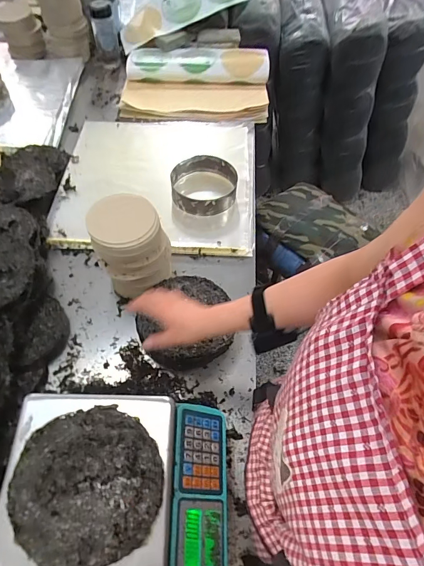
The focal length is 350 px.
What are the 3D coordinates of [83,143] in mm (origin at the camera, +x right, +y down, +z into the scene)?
(-409, -428, 1137)

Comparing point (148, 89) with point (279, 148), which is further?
point (279, 148)

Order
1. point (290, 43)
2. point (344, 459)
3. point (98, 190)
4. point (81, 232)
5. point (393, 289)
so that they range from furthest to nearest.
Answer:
1. point (290, 43)
2. point (98, 190)
3. point (81, 232)
4. point (393, 289)
5. point (344, 459)

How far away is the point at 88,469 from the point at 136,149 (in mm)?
952

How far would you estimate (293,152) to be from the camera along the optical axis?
1704mm

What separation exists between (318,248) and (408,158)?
1.080 meters

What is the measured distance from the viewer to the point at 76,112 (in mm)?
1239

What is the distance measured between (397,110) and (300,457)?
1686mm

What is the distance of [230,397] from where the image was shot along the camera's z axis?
2.260 ft

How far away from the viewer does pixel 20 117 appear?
1327mm

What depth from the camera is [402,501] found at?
0.183m

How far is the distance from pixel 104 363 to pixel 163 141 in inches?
29.07

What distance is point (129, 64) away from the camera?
4.285 ft

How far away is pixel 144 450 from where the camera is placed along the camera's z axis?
1.505ft

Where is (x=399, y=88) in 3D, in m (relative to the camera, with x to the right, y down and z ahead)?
(0.706, -0.721, 1.480)

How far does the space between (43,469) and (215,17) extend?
1.413 m

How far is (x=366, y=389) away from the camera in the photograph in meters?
0.225

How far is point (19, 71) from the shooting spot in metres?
1.415

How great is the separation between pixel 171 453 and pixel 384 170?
1.760 m

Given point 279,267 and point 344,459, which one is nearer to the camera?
point 344,459

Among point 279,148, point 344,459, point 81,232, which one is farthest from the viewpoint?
point 279,148

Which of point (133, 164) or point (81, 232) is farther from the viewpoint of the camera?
point (133, 164)

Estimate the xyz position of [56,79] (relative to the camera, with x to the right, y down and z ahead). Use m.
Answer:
(-0.589, -0.748, 1.382)
